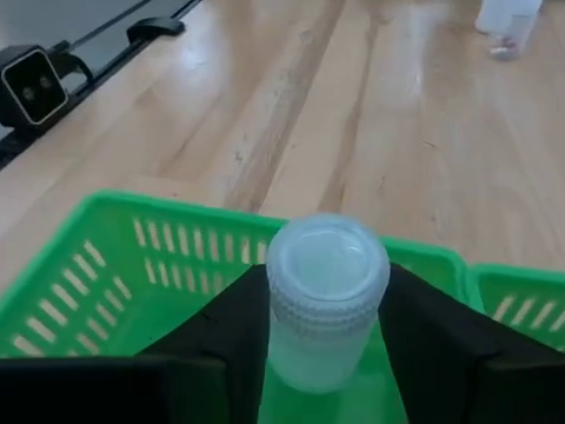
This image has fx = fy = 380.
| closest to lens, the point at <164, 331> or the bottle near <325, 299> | The bottle near <325, 299> |
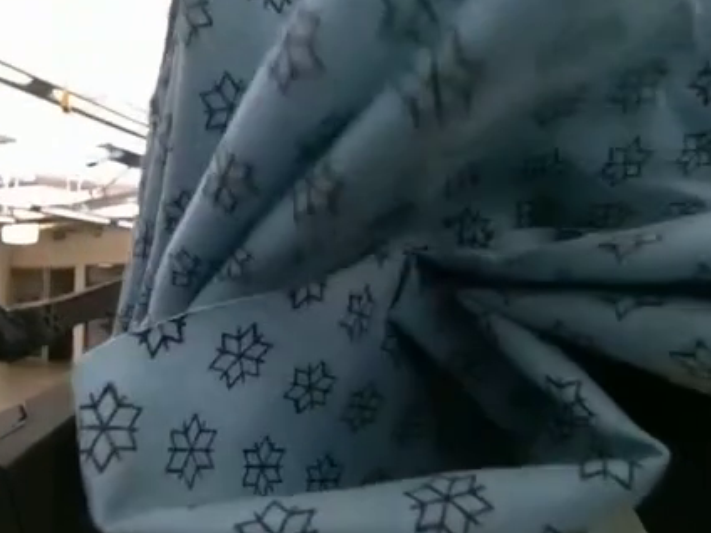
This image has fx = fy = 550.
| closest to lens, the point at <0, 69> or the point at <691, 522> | The point at <691, 522> |
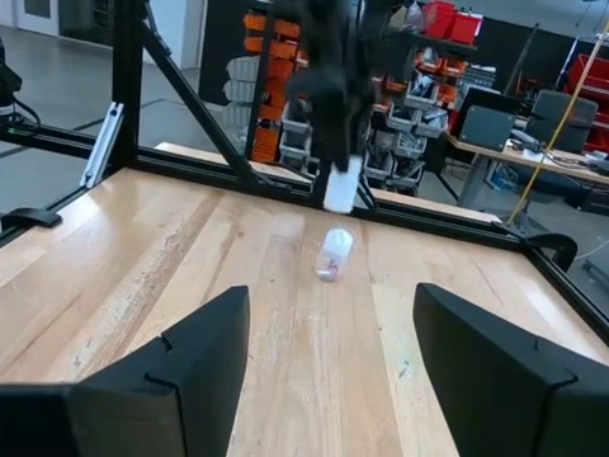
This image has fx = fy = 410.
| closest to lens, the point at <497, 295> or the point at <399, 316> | The point at <399, 316> |
